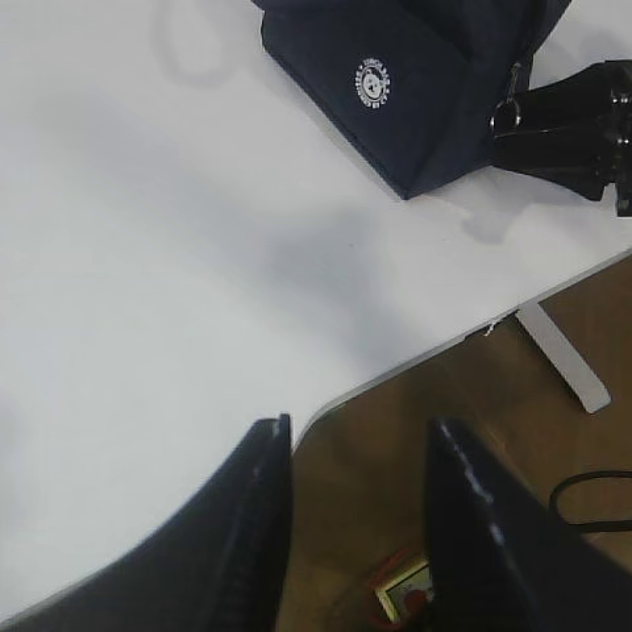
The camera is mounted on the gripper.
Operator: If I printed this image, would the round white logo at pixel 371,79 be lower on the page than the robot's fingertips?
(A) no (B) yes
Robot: (A)
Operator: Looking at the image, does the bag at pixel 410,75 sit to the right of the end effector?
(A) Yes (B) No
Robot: (A)
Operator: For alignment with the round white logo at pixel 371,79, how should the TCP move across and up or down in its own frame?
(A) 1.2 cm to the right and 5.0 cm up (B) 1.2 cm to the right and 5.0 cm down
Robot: (A)
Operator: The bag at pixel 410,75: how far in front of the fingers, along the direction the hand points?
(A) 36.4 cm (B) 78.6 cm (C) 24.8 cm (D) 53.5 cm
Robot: (A)
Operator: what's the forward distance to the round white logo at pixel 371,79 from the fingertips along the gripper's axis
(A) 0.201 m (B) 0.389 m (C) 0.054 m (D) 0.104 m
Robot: (B)
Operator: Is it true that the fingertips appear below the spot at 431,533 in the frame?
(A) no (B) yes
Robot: (A)
